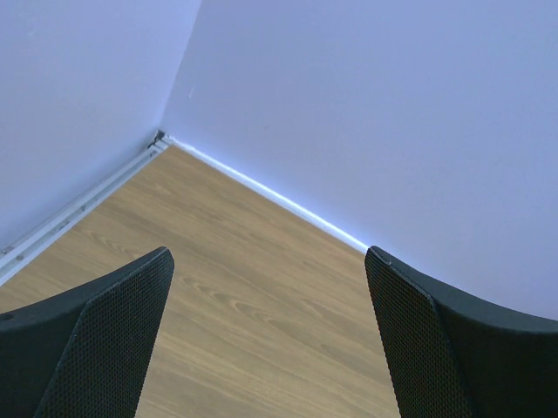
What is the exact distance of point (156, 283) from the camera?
13.2 cm

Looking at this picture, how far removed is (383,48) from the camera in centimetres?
59.9

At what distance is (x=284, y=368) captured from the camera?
47.7 cm

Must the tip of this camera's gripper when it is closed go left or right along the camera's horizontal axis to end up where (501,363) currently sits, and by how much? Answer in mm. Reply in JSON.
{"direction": "right", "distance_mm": 44}

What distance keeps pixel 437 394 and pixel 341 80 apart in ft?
2.078

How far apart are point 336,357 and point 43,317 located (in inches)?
20.60

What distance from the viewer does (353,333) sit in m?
0.597

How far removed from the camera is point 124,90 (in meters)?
0.522

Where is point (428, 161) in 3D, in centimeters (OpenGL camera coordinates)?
(30.0, 10.7, -69.4)

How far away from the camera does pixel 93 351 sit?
89mm

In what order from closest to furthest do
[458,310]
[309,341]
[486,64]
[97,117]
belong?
[458,310], [97,117], [309,341], [486,64]

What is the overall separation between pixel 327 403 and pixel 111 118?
531 millimetres

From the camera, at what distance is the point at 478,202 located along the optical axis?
722 millimetres

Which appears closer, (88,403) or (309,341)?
(88,403)

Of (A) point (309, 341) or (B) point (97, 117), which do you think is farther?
(A) point (309, 341)

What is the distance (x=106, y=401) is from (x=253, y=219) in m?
0.595

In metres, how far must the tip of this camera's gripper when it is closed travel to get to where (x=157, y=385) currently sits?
0.320

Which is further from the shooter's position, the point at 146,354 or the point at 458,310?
the point at 146,354

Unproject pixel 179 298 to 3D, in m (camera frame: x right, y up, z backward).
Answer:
(-0.142, -0.117, -0.473)

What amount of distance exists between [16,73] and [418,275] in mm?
389

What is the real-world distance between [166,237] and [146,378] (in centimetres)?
22.1

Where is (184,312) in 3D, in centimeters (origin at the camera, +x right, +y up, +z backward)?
(-13.2, -13.3, -46.1)

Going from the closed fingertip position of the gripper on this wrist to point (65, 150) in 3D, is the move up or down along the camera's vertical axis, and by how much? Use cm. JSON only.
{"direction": "up", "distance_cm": 10.2}

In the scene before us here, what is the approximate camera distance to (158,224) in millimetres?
552

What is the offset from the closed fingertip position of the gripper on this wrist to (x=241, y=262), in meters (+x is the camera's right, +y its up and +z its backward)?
(-0.062, -0.067, -0.436)

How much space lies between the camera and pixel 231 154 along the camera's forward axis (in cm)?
75.9

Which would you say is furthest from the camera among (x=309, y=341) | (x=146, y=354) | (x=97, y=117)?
(x=309, y=341)
